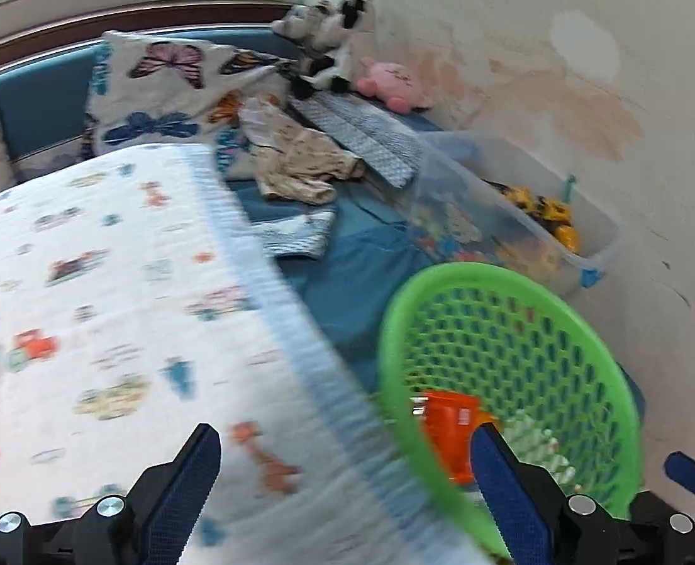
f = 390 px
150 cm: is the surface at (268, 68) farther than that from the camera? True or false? False
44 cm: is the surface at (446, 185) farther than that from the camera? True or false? True
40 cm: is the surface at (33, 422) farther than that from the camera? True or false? False
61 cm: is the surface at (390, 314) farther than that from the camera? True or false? False
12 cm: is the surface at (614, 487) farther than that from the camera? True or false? True
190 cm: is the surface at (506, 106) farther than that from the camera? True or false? False
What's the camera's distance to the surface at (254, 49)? 105.5 cm
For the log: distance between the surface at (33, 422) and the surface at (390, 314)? 25.5 cm
